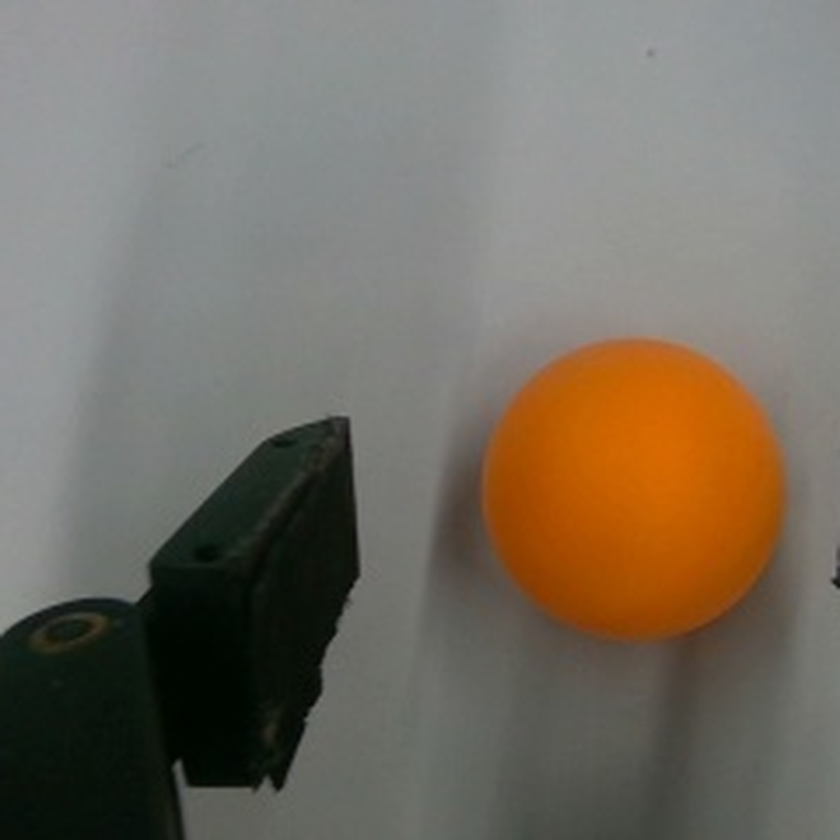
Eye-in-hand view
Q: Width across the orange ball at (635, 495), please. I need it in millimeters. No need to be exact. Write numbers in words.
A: Thirty-seven millimetres.
